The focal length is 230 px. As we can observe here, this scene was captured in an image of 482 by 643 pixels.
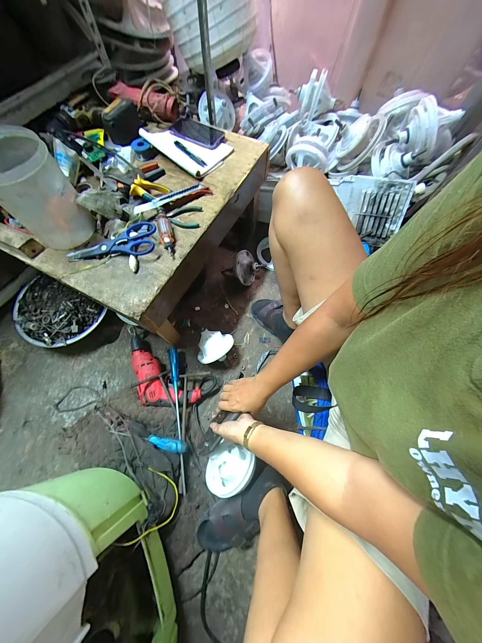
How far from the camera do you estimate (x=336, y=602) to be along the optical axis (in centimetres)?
25.9

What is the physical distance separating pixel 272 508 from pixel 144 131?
0.971 metres

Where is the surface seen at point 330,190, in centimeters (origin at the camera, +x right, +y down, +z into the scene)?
(15.7, -23.1, 40.3)

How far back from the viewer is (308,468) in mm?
327

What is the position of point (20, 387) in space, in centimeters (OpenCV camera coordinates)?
(-69.1, 20.5, 71.7)

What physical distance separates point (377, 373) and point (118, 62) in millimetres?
1203

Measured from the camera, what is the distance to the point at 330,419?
17.47 inches

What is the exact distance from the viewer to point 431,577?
172mm

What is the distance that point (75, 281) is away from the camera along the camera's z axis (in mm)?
495

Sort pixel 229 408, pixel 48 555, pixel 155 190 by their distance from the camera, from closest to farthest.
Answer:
1. pixel 48 555
2. pixel 229 408
3. pixel 155 190

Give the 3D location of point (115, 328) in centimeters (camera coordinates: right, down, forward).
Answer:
(-44.1, 2.5, 80.4)

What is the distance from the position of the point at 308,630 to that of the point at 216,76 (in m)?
1.338

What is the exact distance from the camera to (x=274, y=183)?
820mm

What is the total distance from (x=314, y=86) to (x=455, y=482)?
1089 millimetres

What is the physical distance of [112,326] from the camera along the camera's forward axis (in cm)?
80.0

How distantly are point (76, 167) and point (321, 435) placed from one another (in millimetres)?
872

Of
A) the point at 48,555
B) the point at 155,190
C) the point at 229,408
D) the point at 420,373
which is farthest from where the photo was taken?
the point at 155,190

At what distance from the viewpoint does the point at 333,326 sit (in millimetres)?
357

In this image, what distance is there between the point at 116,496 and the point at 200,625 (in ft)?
1.206

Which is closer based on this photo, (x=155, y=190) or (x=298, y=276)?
(x=298, y=276)

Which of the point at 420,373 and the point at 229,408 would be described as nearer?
the point at 420,373

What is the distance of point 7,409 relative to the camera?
690mm

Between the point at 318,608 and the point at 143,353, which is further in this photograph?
the point at 143,353
